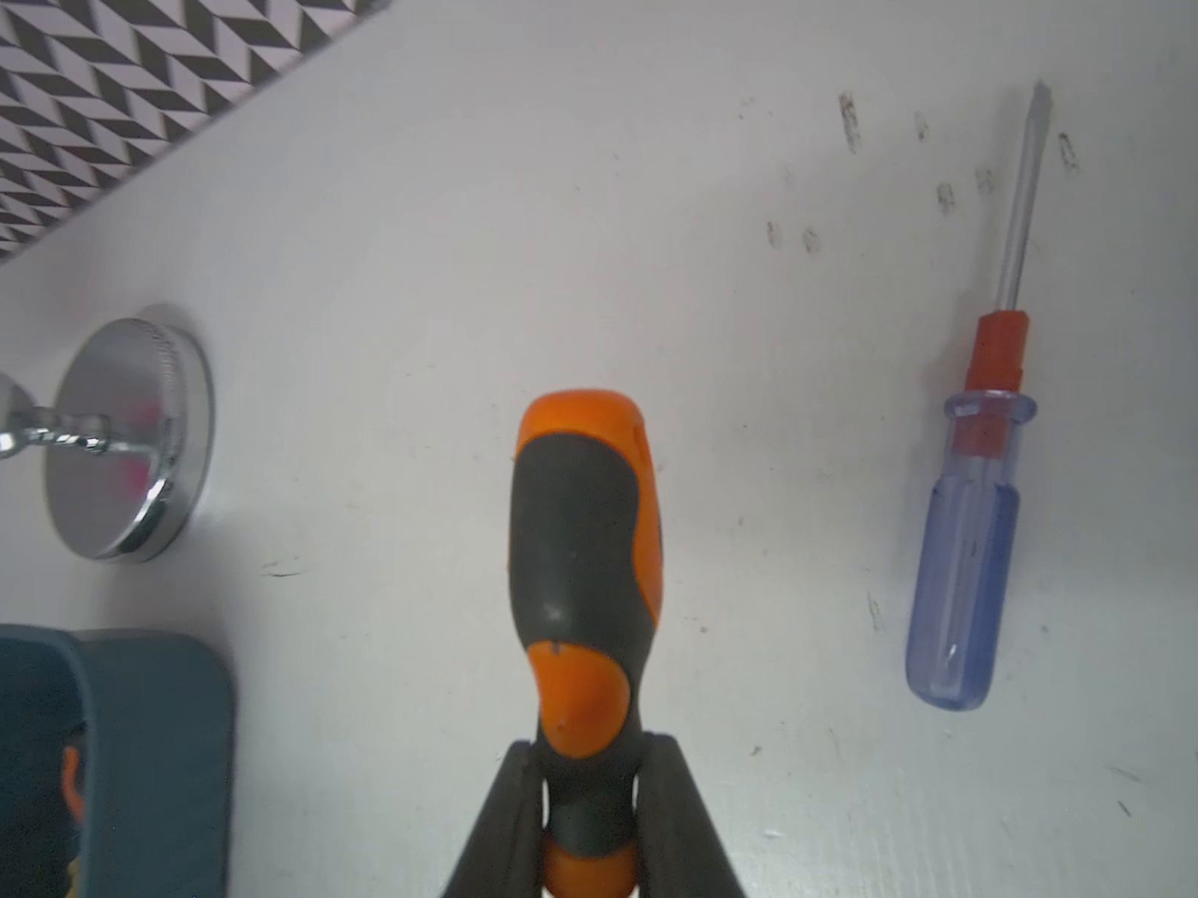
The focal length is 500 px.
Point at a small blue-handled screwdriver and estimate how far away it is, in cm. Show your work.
Position in the image: (964, 560)
Opposite edges: (940, 708), (1045, 86)
Size in the image = √((1045 − 940)² + (708 − 86)²) = 631 px
Actual size ≈ 17.7 cm
Depth = focal length × actual size ÷ size in the image = 500 × 17.7 ÷ 631 = 14.0 cm
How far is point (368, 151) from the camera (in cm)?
27.4
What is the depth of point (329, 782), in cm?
23.8
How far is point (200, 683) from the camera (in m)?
0.254
